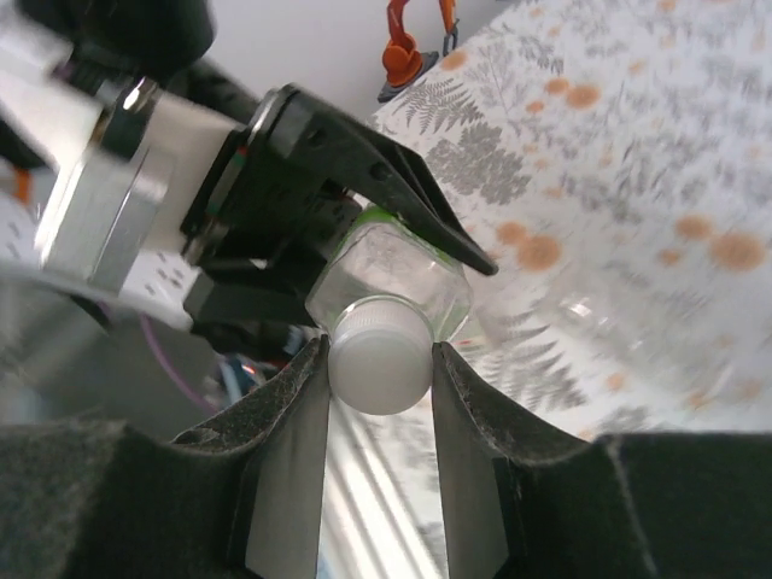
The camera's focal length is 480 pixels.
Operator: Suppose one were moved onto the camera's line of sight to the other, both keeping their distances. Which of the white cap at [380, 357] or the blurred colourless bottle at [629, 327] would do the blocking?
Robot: The white cap
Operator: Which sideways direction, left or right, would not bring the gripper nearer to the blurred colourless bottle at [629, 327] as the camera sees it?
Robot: Left
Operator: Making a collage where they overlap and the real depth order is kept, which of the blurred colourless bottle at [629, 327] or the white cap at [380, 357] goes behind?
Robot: The blurred colourless bottle
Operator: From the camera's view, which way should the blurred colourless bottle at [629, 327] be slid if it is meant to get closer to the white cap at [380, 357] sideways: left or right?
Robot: Left
